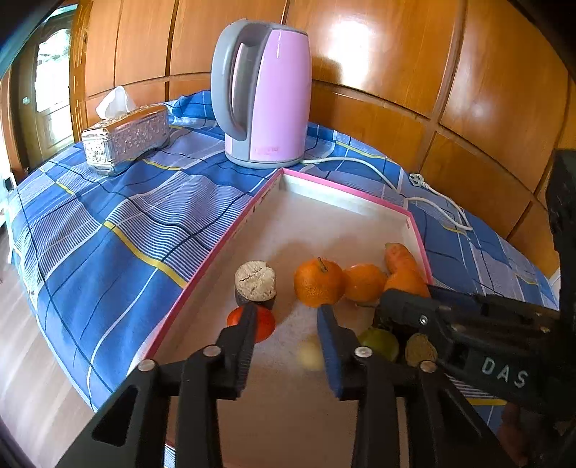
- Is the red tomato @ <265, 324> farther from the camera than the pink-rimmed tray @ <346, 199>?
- Nope
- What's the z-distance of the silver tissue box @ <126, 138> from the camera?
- 28 cm
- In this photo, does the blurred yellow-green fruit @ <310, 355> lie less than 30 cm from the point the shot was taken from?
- Yep
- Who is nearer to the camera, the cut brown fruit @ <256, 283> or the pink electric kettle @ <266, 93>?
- The cut brown fruit
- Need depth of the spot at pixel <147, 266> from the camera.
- 17 cm
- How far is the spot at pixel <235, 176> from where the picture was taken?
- 31 cm
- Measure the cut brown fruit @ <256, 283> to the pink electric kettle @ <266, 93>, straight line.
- 26 cm
